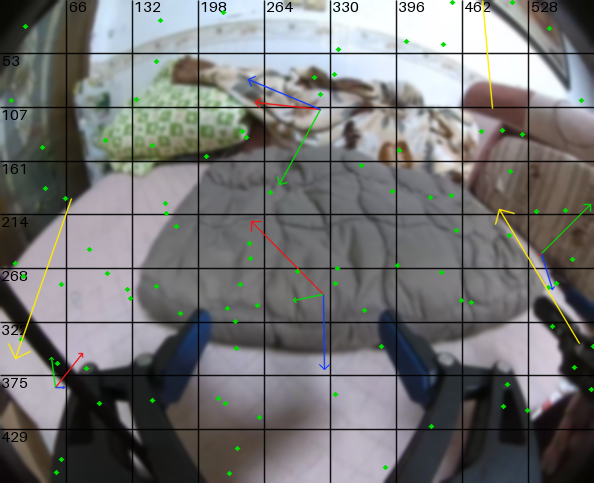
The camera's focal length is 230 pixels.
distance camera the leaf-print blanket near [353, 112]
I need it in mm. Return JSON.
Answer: {"result_mm": 586}
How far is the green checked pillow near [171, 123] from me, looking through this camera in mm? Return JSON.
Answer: {"result_mm": 495}
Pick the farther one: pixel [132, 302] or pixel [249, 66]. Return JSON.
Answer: {"result": "pixel [249, 66]"}
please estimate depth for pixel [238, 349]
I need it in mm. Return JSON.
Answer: {"result_mm": 200}
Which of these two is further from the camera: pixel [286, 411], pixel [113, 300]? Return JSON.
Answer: {"result": "pixel [113, 300]"}
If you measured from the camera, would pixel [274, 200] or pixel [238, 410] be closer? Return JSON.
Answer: {"result": "pixel [238, 410]"}
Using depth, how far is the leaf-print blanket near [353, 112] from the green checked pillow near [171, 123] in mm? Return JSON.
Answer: {"result_mm": 529}
